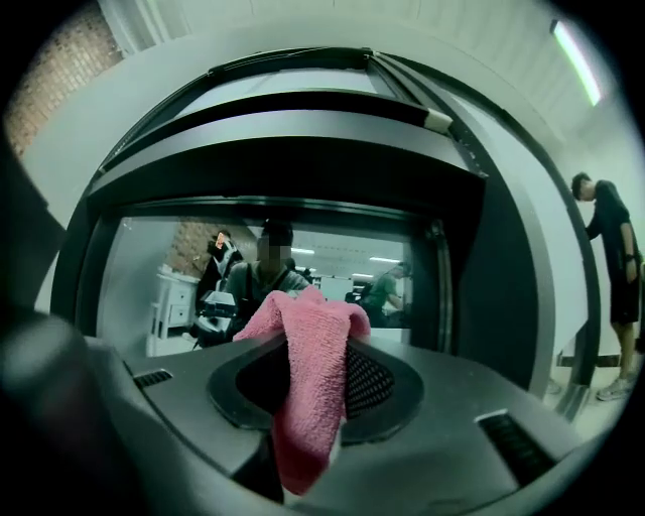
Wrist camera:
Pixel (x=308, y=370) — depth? Estimated at 74 mm.
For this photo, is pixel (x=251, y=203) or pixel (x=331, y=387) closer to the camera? That would be pixel (x=331, y=387).
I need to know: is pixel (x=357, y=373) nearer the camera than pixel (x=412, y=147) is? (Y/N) Y
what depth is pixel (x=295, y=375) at 76 mm from the camera.
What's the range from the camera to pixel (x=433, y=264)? Pixel (x=433, y=264) sits about 172 mm away.
